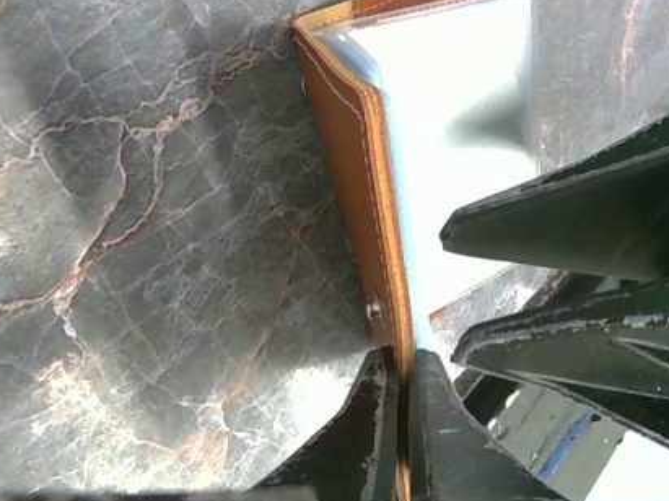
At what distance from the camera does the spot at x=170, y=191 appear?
around 16.3 centimeters
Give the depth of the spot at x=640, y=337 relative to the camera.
around 15.4 centimeters
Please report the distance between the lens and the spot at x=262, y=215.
around 18.3 centimeters
